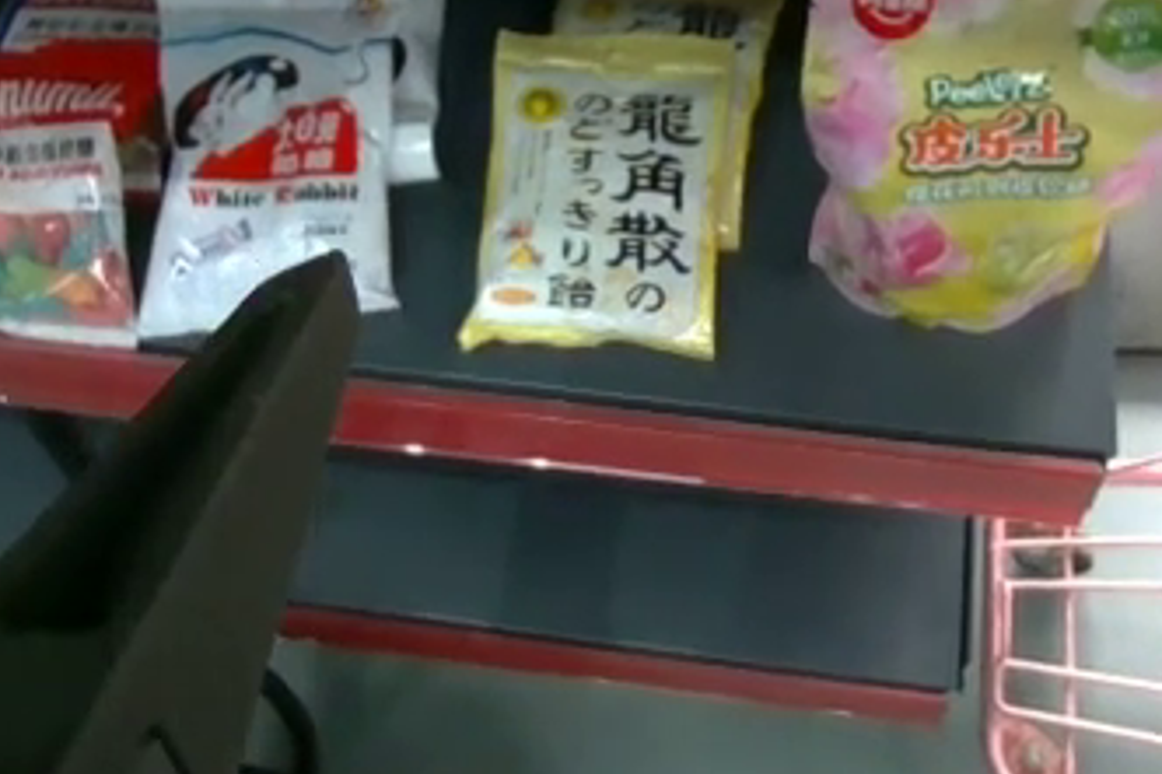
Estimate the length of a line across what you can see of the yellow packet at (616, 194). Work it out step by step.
Real span ≈ 11.9 cm
Edge pixels: (488, 185), (712, 202)
Span in pixels = √((712 − 488)² + (202 − 185)²) = 225 px
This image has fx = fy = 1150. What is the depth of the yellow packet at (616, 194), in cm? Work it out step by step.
Distance from the camera = focal length × real span ÷ span in pixels = 1150 × 11.9 ÷ 225 = 60.8 cm
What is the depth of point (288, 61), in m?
0.62
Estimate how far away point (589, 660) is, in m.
0.96
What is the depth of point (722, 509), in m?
0.98
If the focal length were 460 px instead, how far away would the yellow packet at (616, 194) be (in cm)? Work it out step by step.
Distance from the camera = focal length × real span ÷ span in pixels = 460 × 11.9 ÷ 225 = 24.3 cm
